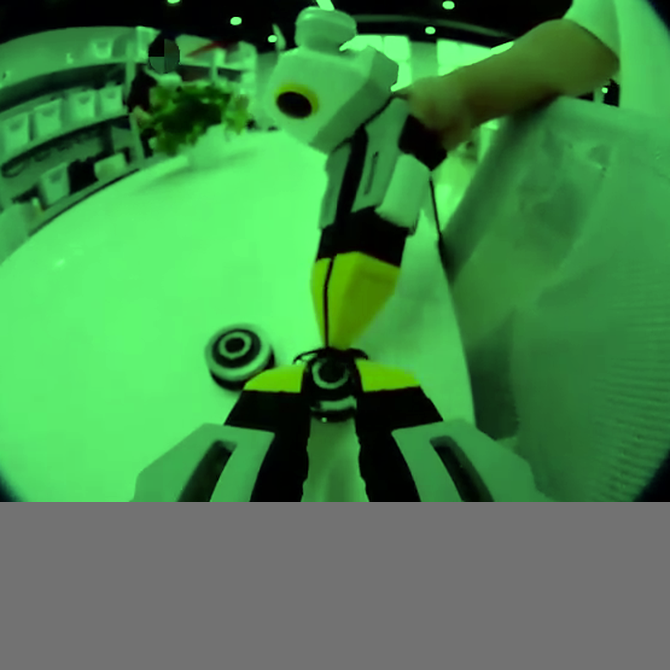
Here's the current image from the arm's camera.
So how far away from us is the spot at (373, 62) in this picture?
11.6 centimetres
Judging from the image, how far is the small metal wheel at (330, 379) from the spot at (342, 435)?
3.3 centimetres
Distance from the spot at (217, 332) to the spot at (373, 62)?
18.8 centimetres
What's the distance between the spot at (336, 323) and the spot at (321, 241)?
5.6 centimetres
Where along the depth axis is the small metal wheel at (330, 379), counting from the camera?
11.9 centimetres
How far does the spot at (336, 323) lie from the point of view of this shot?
11.8 centimetres
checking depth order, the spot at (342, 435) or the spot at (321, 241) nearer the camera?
The spot at (342, 435)
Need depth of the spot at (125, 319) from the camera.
17.2 centimetres
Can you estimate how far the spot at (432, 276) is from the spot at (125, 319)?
28.3 centimetres
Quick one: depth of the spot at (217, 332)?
14.6 centimetres
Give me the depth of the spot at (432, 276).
21.6 centimetres
